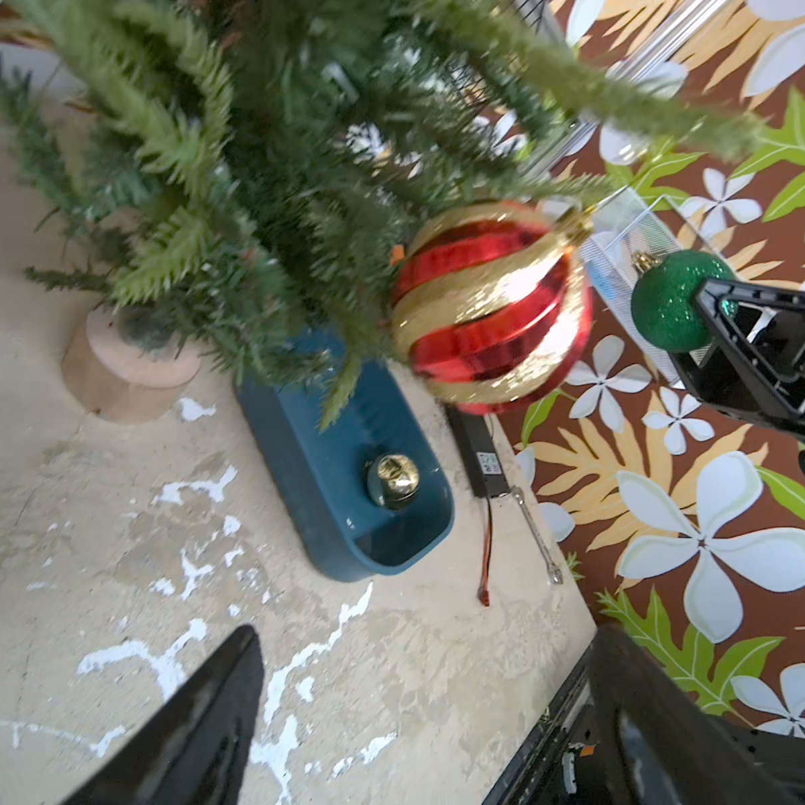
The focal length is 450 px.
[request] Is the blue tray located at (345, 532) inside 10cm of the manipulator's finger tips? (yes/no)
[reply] No.
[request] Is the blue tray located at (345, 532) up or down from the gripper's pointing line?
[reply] Down.
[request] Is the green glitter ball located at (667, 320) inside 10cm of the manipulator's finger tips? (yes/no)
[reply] No.
